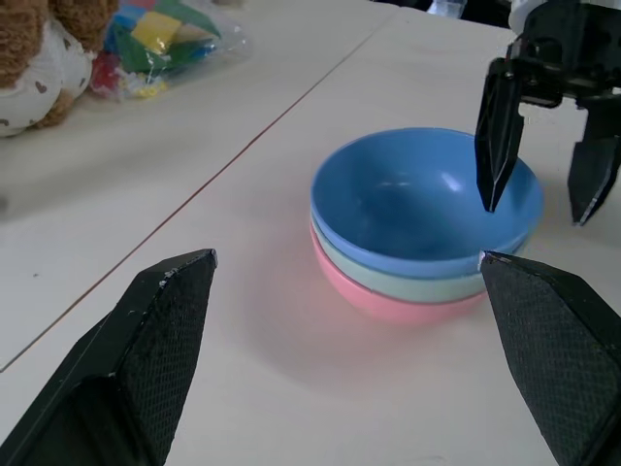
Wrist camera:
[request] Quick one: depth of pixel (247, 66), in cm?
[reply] Roughly 47.2 cm from the viewpoint.
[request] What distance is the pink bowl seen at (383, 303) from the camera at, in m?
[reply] Estimated at 0.211 m.
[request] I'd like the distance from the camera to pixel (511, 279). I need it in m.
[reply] 0.087 m, roughly.
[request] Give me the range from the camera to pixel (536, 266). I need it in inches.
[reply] Roughly 3.2 in from the viewpoint.
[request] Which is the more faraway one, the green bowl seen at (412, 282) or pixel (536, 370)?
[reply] Looks like the green bowl seen at (412, 282).
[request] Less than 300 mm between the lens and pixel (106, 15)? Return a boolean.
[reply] false
